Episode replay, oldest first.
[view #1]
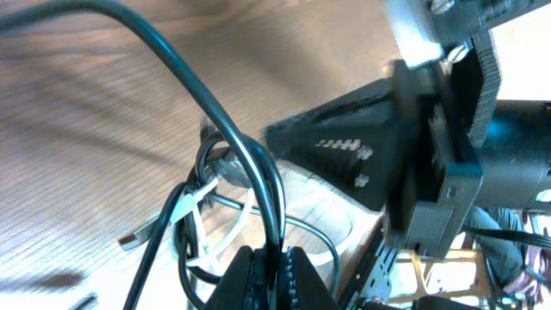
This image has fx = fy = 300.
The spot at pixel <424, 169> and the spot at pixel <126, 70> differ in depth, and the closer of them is the spot at pixel <424, 169>.
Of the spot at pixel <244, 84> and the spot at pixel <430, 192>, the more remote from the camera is the spot at pixel <244, 84>.
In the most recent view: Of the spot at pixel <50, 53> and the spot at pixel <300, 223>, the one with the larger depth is the spot at pixel <300, 223>.
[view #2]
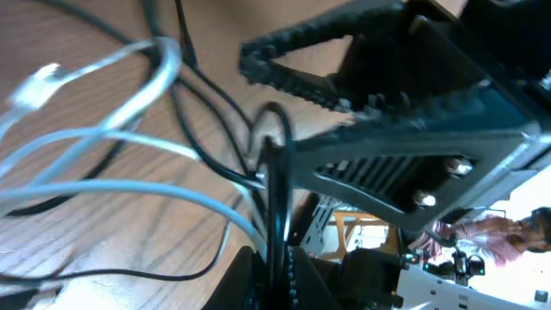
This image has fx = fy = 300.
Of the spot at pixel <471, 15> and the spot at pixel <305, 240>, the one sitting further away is the spot at pixel <305, 240>.
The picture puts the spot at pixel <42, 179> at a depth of 20 cm.
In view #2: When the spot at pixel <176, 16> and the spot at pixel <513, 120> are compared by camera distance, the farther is the spot at pixel <176, 16>.
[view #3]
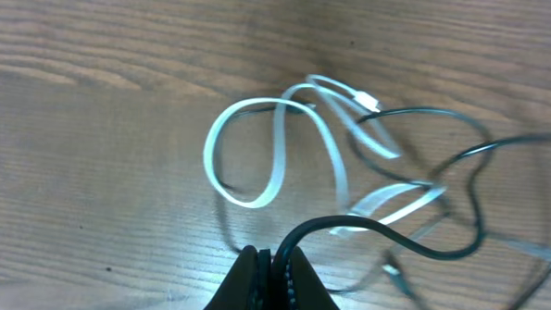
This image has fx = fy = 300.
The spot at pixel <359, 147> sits 27 cm from the camera.
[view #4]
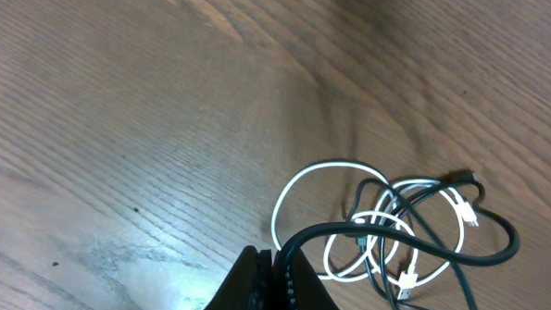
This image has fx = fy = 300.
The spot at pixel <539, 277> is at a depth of 28 cm.
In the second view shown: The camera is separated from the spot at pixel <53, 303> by 20 cm.
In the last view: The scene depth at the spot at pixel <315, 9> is 25 cm.
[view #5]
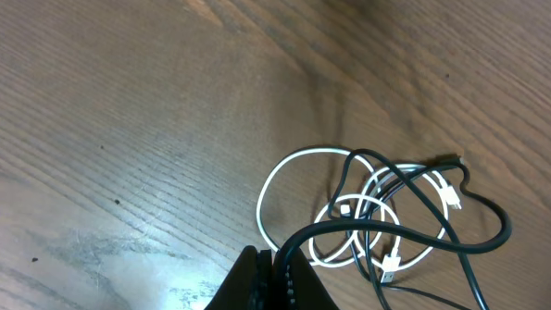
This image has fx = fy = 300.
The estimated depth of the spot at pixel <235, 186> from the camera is 25 cm.
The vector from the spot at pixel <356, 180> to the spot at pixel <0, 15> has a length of 31 cm.
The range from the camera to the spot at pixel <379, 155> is 26 cm.
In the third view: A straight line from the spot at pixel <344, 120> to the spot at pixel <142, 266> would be 22 cm long.
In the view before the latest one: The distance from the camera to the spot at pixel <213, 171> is 25 cm.
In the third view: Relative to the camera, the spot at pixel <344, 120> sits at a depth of 27 cm.
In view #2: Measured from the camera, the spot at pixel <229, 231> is 36 cm away.
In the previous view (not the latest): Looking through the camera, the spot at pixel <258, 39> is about 25 cm away.
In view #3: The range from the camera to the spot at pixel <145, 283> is 26 cm.
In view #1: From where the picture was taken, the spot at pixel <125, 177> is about 24 cm away.
